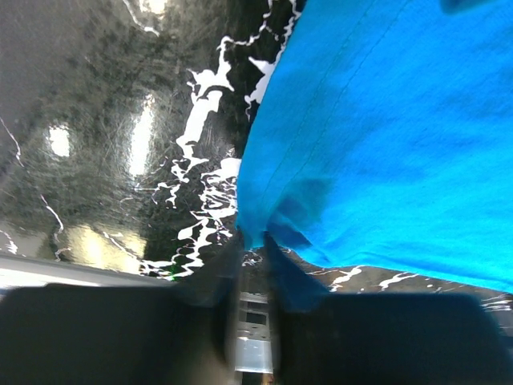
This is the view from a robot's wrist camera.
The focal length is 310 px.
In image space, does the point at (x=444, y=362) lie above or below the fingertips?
Below.
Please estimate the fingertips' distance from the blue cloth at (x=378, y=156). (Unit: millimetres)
69 millimetres.
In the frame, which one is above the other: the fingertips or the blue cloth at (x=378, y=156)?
The blue cloth at (x=378, y=156).
